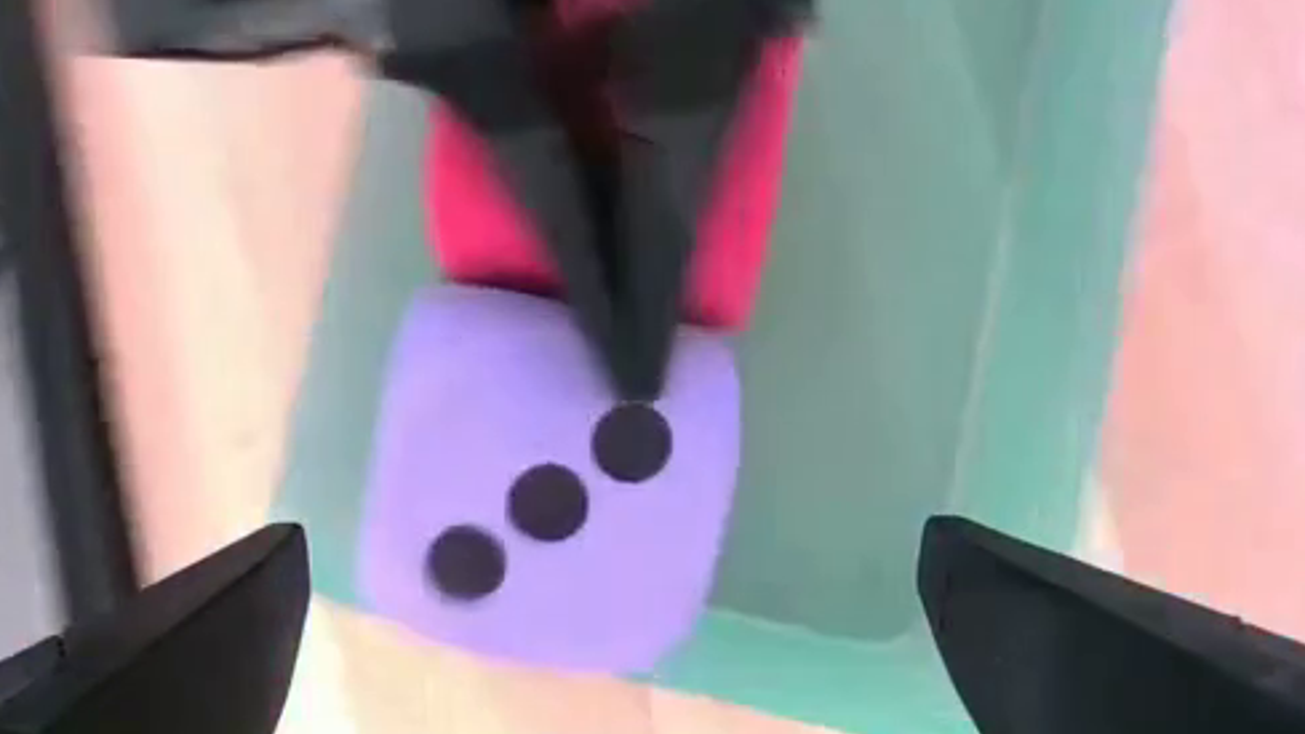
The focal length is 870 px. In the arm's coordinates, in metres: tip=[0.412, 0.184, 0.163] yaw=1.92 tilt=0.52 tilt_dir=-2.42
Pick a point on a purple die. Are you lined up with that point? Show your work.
Purple die: at (553, 492)
Where the gripper would land: (656, 536)
Gap right in the picture ~ -0.021 m
Gap up in the picture ~ 0.010 m
Picture right, in the arm's axes = (cos(yaw), sin(yaw)) = (cos(1.92), sin(1.92)) = (-0.342, 0.940)
Picture up, in the arm's axes = (-sin(yaw), cos(yaw)) = (-0.940, -0.342)
Move = gap right * picture right + gap up * picture up = -0.021 * (-0.342, 0.940) + 0.010 * (-0.940, -0.342) = (-0.002, -0.023) m
Target = tip + move = (0.412, 0.184) + (-0.002, -0.023) = (0.410, 0.161) m
Distance to move = sqrt((-0.002)**2 + (-0.023)**2) = 0.023 m
Lined up (within 0.02 m)? 0.023 >= 0.02, so no
